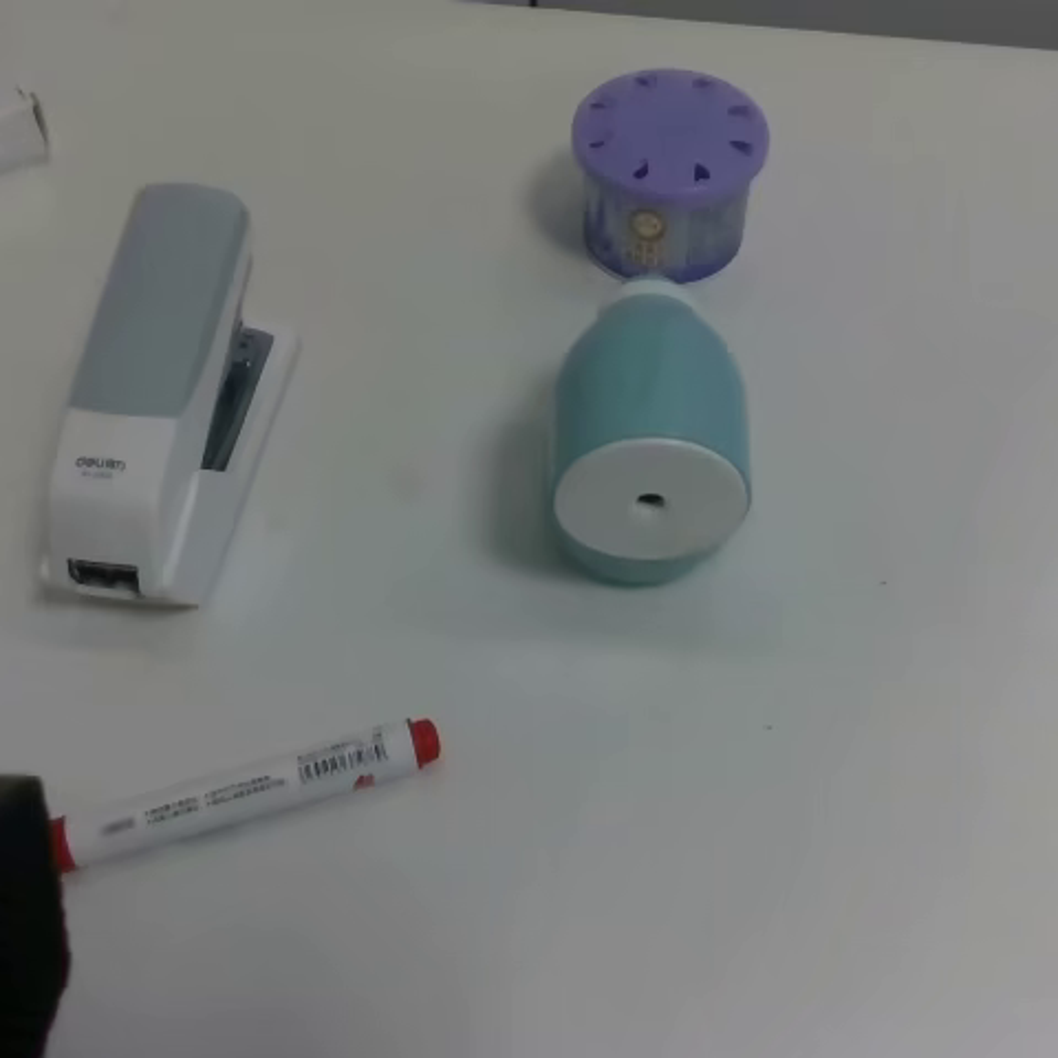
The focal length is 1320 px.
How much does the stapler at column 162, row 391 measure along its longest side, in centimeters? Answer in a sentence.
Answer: The object referred to as the stapler at column 162, row 391 is roughly 14.1 cm long.
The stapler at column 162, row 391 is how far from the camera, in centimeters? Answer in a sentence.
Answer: The distance from the camera to the stapler at column 162, row 391 is 41.9 cm.
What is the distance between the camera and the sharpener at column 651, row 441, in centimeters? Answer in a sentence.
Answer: Along the camera's viewing axis, the sharpener at column 651, row 441 is 38.2 cm out.
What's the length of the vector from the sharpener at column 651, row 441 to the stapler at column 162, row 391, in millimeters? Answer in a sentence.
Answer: The distance of the sharpener at column 651, row 441 from the stapler at column 162, row 391 is about 158 mm.
